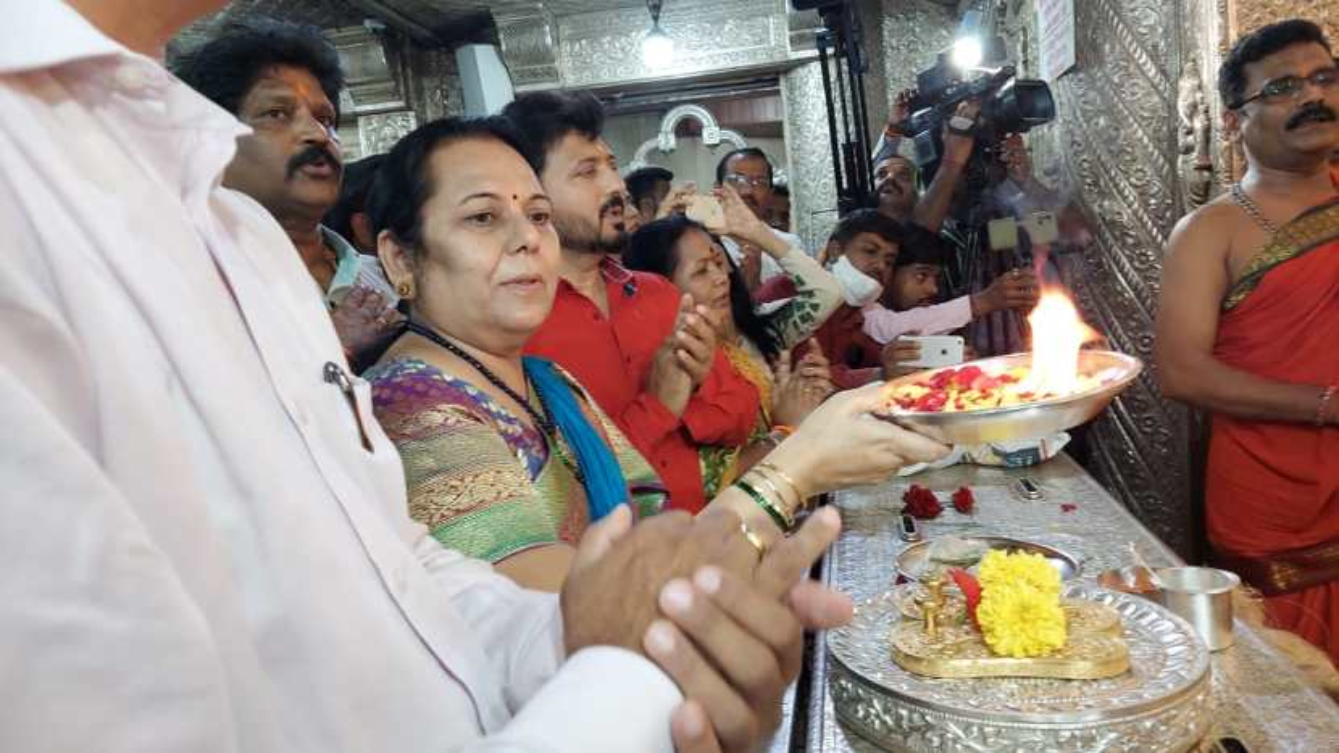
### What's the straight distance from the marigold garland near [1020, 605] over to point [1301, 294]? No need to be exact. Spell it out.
One hundred twenty centimetres.

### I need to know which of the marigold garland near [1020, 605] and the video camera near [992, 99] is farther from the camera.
The video camera.

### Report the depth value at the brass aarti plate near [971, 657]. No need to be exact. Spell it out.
One hundred four centimetres.

